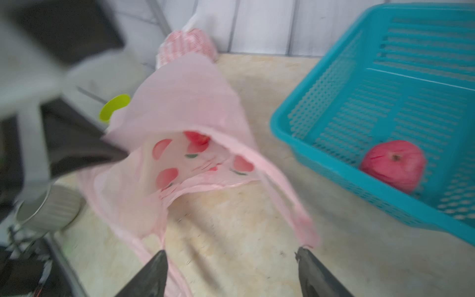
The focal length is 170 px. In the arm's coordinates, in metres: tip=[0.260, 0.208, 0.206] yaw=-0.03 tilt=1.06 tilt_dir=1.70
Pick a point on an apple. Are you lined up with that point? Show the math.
Apple: at (393, 164)
Where the gripper would land if it went straight down: (269, 265)
Gap right in the picture ≈ 0.170 m
Gap up in the picture ≈ 0.098 m
Picture right, in the arm's axes = (cos(yaw), sin(yaw)) = (cos(-0.03), sin(-0.03)) = (1.000, -0.030)
Picture up, in the arm's axes = (-sin(yaw), cos(yaw)) = (0.030, 1.000)
Move = gap right × picture right + gap up × picture up = 0.170 × (1.000, -0.030) + 0.098 × (0.030, 1.000) = (0.173, 0.093) m
Goal = tip + move = (0.260, 0.208) + (0.173, 0.093) = (0.433, 0.301) m
Distance to move = √(0.173² + 0.093²) = 0.196 m
Lined up (within 0.02 m)? 0.196 ≥ 0.02, so no
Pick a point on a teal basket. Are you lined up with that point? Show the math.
Teal basket: at (334, 103)
Where the gripper would land if it went straight down: (269, 265)
Gap right in the picture ≈ 0.162 m
Gap up in the picture ≈ 0.268 m
Picture right, in the arm's axes = (cos(yaw), sin(yaw)) = (cos(-0.03), sin(-0.03)) = (1.000, -0.030)
Picture up, in the arm's axes = (-sin(yaw), cos(yaw)) = (0.030, 1.000)
Move = gap right × picture right + gap up × picture up = 0.162 × (1.000, -0.030) + 0.268 × (0.030, 1.000) = (0.170, 0.263) m
Goal = tip + move = (0.260, 0.208) + (0.170, 0.263) = (0.430, 0.471) m
Distance to move = √(0.170² + 0.263²) = 0.313 m
Lined up (within 0.02 m)? 0.313 ≥ 0.02, so no
